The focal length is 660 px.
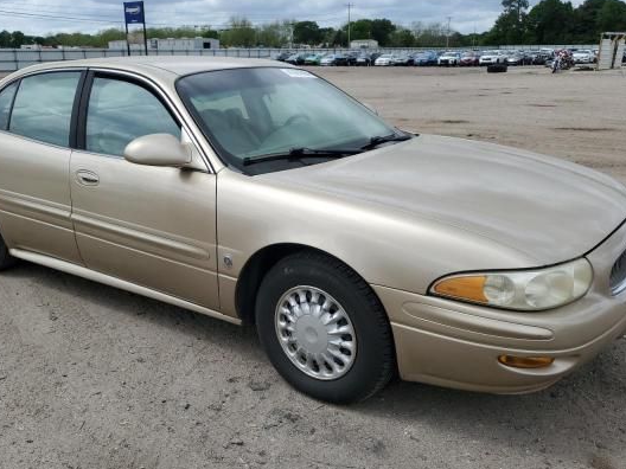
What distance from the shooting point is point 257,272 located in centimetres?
323

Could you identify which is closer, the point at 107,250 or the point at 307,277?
the point at 307,277

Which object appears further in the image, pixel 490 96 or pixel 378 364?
pixel 490 96

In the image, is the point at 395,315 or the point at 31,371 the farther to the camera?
the point at 31,371

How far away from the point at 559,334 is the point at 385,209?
83cm

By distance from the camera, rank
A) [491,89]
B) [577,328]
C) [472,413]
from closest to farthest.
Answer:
[577,328] < [472,413] < [491,89]

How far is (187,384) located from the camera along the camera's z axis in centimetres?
332

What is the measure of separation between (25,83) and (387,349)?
3185 mm

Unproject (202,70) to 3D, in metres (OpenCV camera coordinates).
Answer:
(-0.64, -0.95, 3.80)

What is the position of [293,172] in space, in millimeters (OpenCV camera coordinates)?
(-96, -303, 3223)

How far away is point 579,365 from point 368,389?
868 mm

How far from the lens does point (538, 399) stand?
3177 mm

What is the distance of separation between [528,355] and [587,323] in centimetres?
27

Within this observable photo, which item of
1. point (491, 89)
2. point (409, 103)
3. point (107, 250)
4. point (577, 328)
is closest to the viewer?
point (577, 328)

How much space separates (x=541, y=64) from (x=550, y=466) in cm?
6487

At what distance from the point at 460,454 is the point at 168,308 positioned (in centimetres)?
216

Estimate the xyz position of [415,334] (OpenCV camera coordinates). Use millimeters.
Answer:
(414, 405, 2701)

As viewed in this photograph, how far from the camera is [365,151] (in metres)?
3.67

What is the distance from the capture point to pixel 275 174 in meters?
3.19

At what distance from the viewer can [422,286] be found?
104 inches

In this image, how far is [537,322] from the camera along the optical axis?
8.24 feet

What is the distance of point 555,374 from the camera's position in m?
2.59

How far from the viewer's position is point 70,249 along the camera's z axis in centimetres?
401
